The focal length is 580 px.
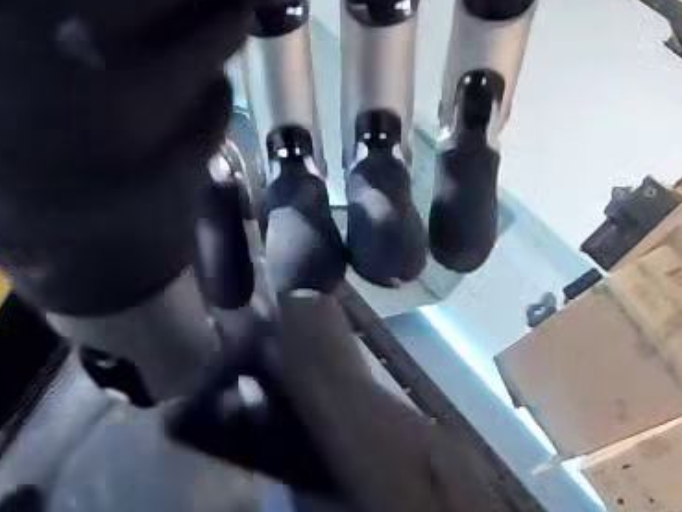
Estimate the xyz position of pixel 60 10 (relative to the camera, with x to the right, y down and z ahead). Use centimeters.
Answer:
(-3.7, -3.2, 7.6)

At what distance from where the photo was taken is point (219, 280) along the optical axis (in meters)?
0.162

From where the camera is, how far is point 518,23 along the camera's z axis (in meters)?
0.130

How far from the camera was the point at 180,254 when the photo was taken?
0.408 feet

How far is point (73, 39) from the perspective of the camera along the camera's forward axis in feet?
0.262

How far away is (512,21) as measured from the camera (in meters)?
0.128

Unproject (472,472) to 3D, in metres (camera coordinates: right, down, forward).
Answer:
(0.032, 0.054, 0.145)

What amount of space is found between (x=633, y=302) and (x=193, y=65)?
1.184m

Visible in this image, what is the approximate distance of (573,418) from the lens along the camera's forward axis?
1197mm

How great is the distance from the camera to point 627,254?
140.4 centimetres

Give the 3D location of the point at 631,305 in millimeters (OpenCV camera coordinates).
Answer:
(527, 94, 1131)

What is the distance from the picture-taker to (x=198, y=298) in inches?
5.65

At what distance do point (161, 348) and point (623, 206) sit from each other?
4.815 ft

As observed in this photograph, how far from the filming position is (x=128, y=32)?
8.4 centimetres
